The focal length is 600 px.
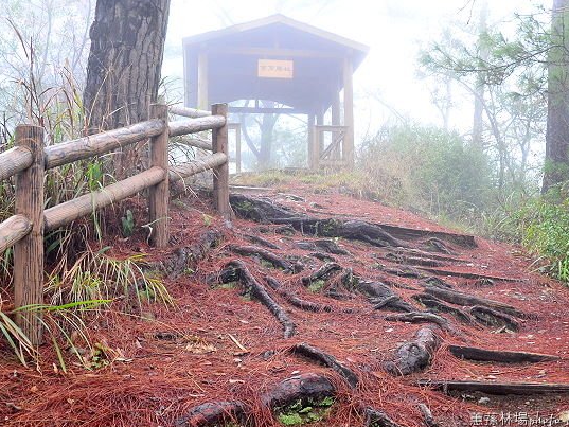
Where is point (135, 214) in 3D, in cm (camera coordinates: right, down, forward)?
(-111, 1, 456)

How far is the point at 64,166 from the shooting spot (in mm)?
3958

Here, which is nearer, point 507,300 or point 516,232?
point 507,300

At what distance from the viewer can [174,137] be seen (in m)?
5.37

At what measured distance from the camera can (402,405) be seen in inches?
112

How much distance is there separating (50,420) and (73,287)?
105cm

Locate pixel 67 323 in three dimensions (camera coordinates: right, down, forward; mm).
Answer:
(-1174, 598, 3332)

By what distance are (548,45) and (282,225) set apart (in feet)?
12.1

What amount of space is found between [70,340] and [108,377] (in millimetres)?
430

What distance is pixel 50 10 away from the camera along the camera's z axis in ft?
64.6

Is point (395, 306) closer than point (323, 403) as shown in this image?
No

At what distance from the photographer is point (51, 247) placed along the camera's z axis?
12.3 feet

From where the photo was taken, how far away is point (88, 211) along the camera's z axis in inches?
148

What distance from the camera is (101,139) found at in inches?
153

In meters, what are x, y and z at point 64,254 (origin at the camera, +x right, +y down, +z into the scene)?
(-1.33, 0.25, 3.72)

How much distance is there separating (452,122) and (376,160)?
18499 millimetres

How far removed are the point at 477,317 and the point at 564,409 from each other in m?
1.73

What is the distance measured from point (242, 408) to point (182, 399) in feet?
0.90

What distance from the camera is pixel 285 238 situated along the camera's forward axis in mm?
5937

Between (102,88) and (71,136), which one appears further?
(102,88)

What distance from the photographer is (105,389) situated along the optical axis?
2.75 m

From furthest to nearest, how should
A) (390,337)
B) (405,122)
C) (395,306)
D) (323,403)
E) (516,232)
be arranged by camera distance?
1. (405,122)
2. (516,232)
3. (395,306)
4. (390,337)
5. (323,403)

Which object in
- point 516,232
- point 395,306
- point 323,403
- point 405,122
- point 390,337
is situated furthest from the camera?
point 405,122
